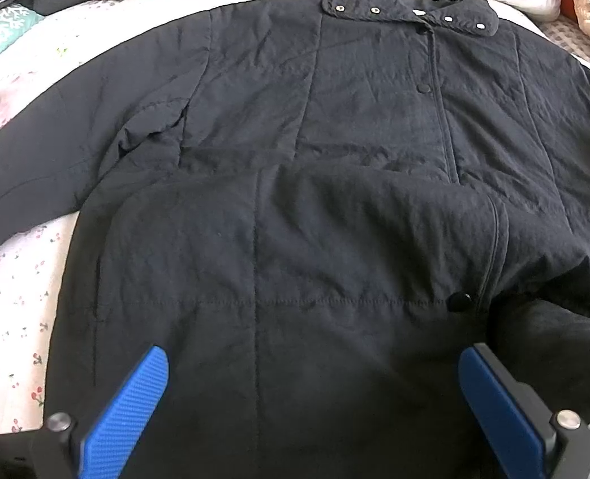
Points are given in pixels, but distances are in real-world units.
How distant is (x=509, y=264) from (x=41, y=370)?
33.8cm

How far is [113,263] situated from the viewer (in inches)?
7.98

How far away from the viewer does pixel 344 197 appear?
0.657 feet

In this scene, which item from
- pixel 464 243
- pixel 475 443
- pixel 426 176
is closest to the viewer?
pixel 475 443

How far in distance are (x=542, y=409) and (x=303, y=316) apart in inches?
5.62

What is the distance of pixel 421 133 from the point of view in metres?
0.271

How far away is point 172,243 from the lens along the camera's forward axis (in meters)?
0.205

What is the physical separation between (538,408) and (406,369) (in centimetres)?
10.9

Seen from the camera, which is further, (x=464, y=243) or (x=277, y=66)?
(x=277, y=66)

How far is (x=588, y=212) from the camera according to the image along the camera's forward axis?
21.9 centimetres

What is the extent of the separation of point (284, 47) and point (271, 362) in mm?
303

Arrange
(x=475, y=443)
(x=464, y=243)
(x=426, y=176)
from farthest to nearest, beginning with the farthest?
(x=426, y=176) → (x=464, y=243) → (x=475, y=443)

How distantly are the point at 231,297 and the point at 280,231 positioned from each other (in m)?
0.048

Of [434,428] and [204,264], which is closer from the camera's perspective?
[434,428]

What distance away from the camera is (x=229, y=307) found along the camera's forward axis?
0.649 ft

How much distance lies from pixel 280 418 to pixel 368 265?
9.8 centimetres

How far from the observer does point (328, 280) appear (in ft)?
0.650

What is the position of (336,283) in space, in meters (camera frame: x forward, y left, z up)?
(0.198, -0.024, -0.025)

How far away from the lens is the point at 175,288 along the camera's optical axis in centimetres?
20.0

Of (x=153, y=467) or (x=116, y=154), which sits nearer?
(x=153, y=467)

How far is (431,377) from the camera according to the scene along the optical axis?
6.54 inches

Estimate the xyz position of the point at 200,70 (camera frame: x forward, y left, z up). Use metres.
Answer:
(0.309, 0.095, 0.169)

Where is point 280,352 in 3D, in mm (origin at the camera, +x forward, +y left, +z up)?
(184, 8, -62)
